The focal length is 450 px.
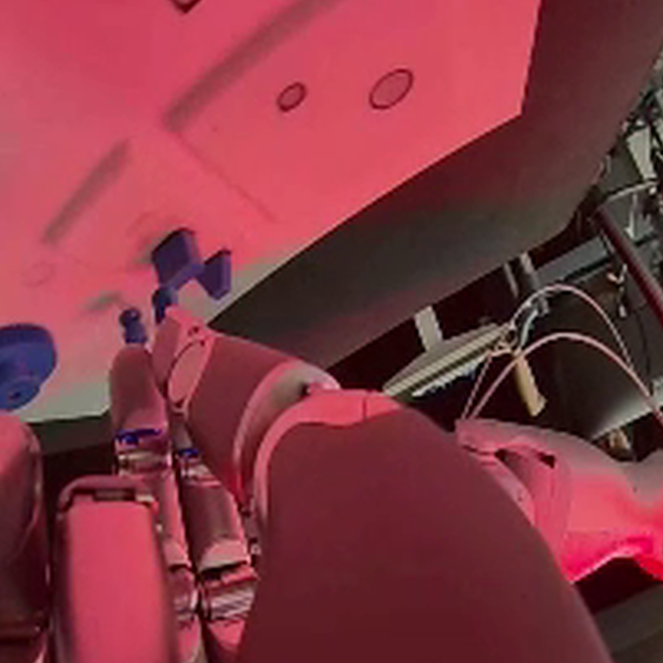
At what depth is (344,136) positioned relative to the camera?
0.735 feet

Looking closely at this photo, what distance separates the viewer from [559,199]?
0.50m

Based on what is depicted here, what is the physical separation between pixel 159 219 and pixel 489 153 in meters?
0.24

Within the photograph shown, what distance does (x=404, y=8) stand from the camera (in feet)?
0.55

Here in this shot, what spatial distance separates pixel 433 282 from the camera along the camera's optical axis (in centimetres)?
58.0

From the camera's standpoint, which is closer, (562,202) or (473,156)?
(473,156)

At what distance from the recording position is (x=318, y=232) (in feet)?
1.01

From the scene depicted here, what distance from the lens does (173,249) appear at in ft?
0.70

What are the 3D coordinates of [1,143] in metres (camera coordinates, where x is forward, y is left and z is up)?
(0.123, 0.105, 0.058)

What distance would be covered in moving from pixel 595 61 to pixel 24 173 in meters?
0.32

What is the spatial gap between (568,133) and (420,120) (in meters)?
0.19

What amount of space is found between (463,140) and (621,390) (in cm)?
133.6

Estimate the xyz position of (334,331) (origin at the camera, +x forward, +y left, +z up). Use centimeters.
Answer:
(56.8, -0.4, 0.0)

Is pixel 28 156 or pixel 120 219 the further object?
pixel 120 219

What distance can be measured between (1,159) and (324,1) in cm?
11.7

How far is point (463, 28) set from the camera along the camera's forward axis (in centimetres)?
19.4

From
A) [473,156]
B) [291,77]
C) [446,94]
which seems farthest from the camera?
[473,156]

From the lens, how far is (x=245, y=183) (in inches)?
8.55

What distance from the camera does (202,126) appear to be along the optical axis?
172 mm

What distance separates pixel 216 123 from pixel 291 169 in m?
0.06

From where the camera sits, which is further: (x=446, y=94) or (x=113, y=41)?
(x=446, y=94)

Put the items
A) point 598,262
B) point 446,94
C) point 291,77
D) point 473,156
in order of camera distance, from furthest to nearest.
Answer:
point 598,262 → point 473,156 → point 446,94 → point 291,77

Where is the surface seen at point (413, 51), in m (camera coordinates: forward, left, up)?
(0.192, -0.037, 0.102)
